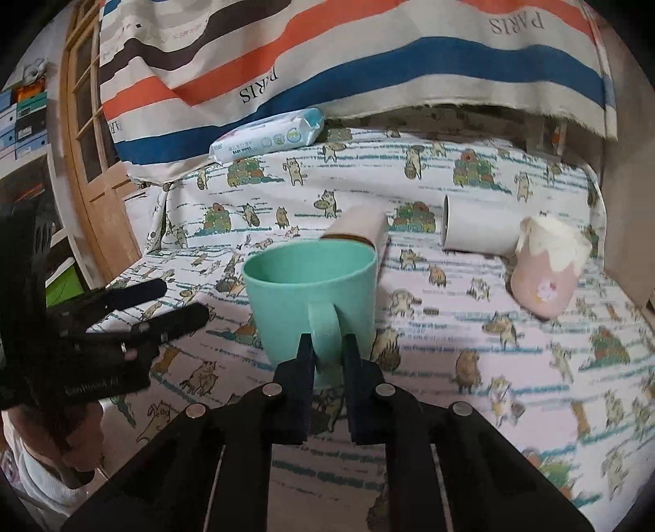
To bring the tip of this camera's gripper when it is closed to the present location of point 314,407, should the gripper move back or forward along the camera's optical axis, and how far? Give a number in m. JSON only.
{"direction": "forward", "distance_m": 0.037}

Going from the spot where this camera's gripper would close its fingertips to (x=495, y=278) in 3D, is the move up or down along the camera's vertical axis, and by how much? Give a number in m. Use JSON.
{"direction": "up", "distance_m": 0.033}

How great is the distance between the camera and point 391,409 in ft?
0.232

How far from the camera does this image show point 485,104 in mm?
259

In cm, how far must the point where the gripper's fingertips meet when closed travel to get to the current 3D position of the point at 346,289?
3.1

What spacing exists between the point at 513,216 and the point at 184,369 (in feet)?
1.406

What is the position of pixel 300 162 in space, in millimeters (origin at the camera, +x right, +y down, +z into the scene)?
(-44, -185, 378)

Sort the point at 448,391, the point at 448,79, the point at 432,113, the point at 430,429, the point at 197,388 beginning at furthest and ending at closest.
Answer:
the point at 432,113 → the point at 448,79 → the point at 197,388 → the point at 448,391 → the point at 430,429

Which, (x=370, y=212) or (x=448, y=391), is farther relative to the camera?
(x=370, y=212)

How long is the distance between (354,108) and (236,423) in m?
0.467

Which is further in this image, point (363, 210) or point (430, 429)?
point (363, 210)

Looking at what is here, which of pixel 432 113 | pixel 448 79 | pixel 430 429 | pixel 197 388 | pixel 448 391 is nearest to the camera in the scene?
pixel 430 429

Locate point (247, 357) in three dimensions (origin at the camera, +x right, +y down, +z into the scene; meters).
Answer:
(-0.073, 0.074, 0.213)

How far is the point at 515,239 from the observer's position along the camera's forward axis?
26.7cm

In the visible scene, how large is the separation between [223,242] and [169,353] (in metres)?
0.300

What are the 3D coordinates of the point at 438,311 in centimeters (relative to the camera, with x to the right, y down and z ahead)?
(11.2, 3.6, 23.5)

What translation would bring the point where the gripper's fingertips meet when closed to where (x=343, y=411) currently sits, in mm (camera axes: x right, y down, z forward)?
(10, 60, 32)

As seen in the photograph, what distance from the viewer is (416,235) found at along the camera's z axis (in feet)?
1.262

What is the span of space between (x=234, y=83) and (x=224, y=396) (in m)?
0.535

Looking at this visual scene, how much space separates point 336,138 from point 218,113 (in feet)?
0.864

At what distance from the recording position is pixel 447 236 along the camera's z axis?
0.301 metres

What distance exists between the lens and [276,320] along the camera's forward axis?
0.134 m

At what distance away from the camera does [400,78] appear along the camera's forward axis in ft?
0.952

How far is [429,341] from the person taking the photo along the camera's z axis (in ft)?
0.672

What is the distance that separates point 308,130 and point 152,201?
0.409 m

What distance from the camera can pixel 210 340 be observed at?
0.235 m

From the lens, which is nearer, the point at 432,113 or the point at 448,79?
the point at 448,79
